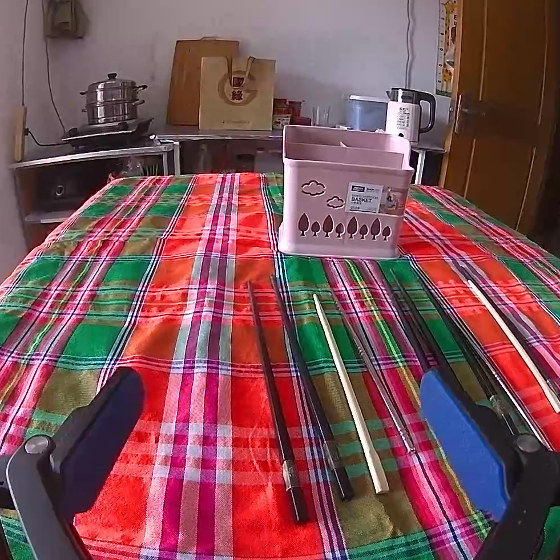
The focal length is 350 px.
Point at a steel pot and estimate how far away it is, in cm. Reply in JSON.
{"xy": [111, 100], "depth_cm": 120.8}
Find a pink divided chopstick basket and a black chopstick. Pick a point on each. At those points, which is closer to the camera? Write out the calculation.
Pink divided chopstick basket: pixel (346, 180), depth ≈ 36.7 cm
Black chopstick: pixel (289, 471), depth ≈ 16.7 cm
Compare the depths: 16.7 < 36.7
Closer: black chopstick
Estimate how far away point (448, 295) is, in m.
0.339
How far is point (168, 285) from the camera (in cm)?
33.1
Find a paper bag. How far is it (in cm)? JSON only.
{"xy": [238, 88], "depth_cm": 131.1}
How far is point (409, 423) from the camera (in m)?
0.200
